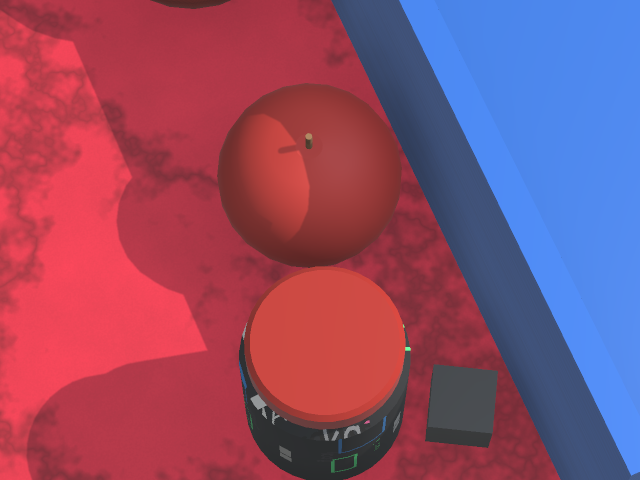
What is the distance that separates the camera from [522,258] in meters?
0.763

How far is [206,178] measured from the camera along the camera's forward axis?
2.936 ft

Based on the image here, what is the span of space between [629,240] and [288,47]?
0.523 ft

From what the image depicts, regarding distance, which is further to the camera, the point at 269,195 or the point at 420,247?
the point at 420,247

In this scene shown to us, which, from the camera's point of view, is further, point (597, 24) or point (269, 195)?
point (597, 24)

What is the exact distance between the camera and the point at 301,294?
0.780 metres

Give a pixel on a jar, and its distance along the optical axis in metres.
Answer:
(324, 373), 0.771 metres

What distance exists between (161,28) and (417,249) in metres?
0.141

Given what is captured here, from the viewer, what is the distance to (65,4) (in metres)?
0.919

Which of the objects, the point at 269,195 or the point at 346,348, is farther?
the point at 269,195

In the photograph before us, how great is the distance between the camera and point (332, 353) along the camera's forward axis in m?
0.773

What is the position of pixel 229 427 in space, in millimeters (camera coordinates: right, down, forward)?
(-35, 73, 863)

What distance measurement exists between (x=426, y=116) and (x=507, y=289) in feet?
0.235

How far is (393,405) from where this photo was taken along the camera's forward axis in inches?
31.00

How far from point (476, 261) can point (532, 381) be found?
50 mm

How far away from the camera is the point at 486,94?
90.3cm

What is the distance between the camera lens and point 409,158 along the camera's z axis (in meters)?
0.892

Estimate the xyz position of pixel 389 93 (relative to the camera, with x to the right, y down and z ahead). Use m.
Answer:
(0.027, -0.058, 0.877)
